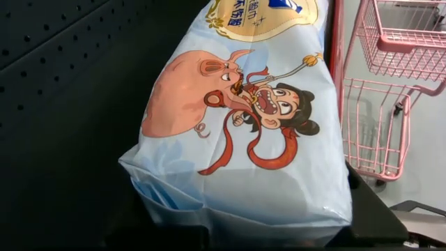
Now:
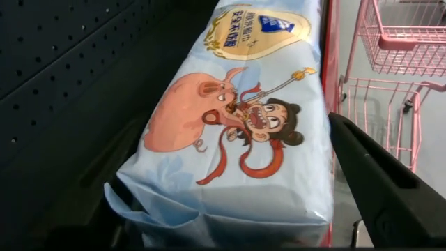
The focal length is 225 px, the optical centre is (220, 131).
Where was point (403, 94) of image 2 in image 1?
[395, 96]
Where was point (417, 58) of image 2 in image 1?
[413, 62]
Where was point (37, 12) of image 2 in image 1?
out of view
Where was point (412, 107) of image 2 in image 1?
[402, 109]
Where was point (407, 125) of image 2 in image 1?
[397, 127]
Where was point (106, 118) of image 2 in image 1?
[100, 105]
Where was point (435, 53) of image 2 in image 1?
[431, 57]
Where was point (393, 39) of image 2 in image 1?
[391, 41]
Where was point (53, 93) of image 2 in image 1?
[43, 76]
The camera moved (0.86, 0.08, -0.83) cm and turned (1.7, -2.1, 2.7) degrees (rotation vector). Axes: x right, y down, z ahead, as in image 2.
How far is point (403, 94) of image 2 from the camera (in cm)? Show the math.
In image 1: (395, 96)
Lens distortion: small
With the camera's turn undone = (395, 96) rotated by (-1.7, 2.1, -2.7) degrees = (406, 93)
Disparity in x = 406 - 403 = 3 px, too small to triangulate
Depth by eye ≈ 124.5 cm
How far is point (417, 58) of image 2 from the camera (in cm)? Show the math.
In image 1: (413, 62)
Lens distortion: small
With the camera's turn undone = (413, 62) rotated by (-1.7, 2.1, -2.7) degrees = (422, 58)
Disparity in x = 422 - 417 = 5 px, too small to triangulate
Depth by eye ≈ 61.8 cm
